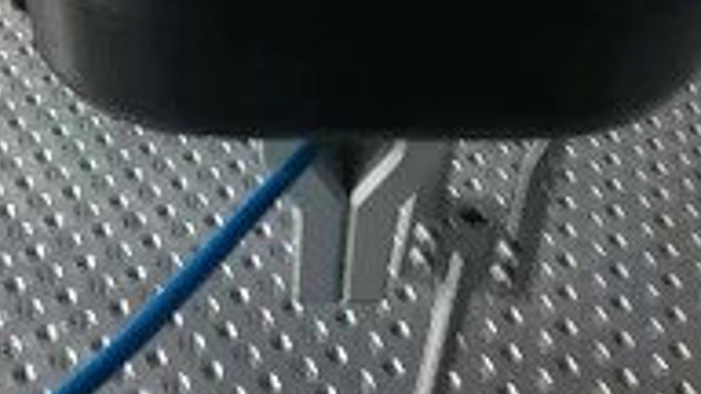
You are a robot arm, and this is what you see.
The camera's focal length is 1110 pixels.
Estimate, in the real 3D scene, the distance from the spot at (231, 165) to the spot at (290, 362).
4.8 inches

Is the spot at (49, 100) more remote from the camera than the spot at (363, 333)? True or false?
true

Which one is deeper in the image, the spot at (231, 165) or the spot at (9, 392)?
the spot at (231, 165)

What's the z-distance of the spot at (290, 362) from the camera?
15.1 inches

